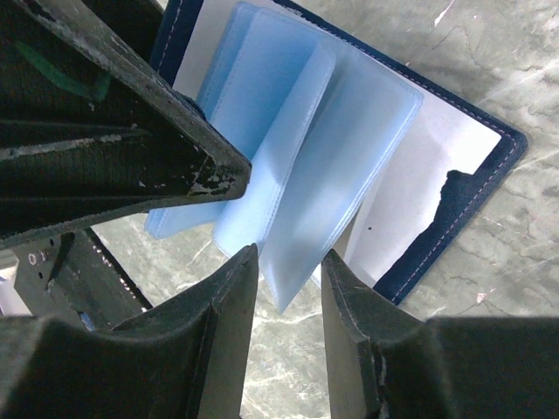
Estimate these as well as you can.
A string stretched from the spot at <435, 276> to the spot at <232, 190> would measure four inches.
The depth of the spot at <435, 276> is six inches.
Measured point to point, the spot at <426, 268> and the spot at <64, 168> are five inches apart.
